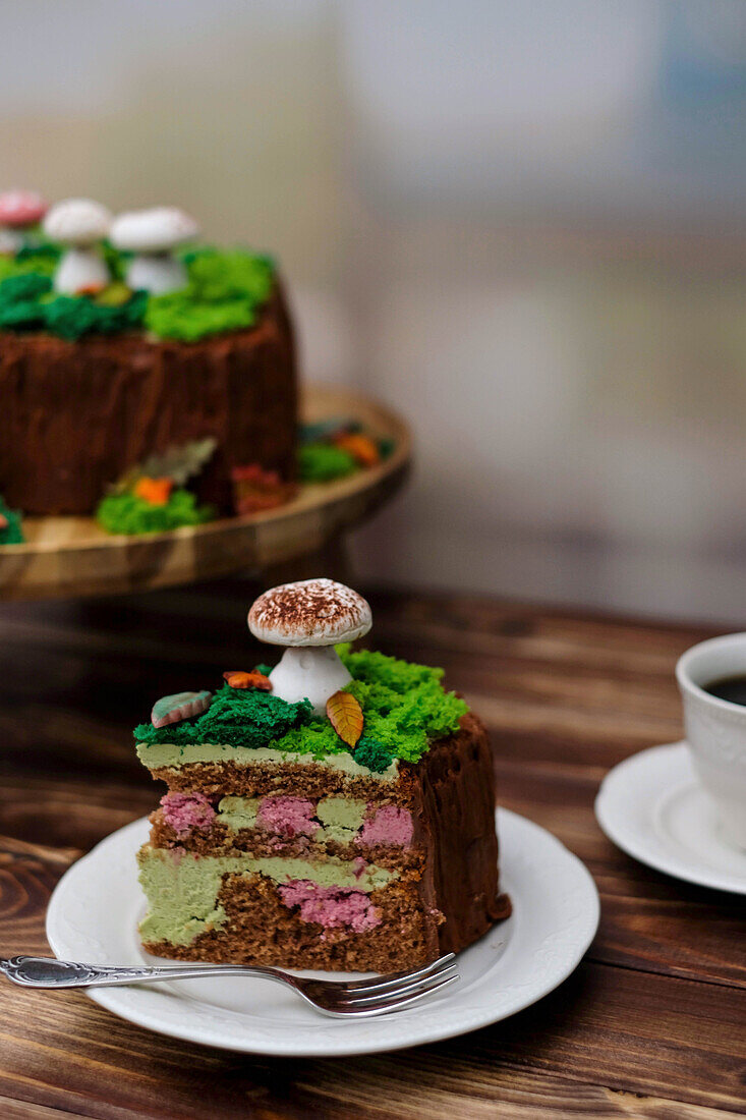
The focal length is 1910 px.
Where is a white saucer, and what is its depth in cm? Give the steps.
Location: (293, 1025)
Edge pixels: (56, 953), (585, 949)
Size in pixels = √((585 - 56)² + (953 - 949)²) = 529 px
Real size ≈ 17.9 cm
Depth = focal length · real size / size in pixels = 1910 · 17.9 / 529 = 64.6 cm
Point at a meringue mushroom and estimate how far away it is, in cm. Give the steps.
Location: (309, 636)
Edge pixels: (313, 579), (316, 714)
Size in pixels = √((316 - 313)² + (714 - 579)²) = 135 px
Real size ≈ 4.6 cm
Depth = focal length · real size / size in pixels = 1910 · 4.6 / 135 = 65.1 cm
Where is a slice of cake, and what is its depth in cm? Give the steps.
Location: (321, 804)
Edge pixels: (321, 579), (321, 965)
Size in pixels = 965 - 579 = 386 px
Real size ≈ 13.3 cm
Depth = focal length · real size / size in pixels = 1910 · 13.3 / 386 = 65.8 cm
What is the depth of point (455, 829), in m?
0.667
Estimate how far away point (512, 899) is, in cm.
68.7
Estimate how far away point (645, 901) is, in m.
0.727
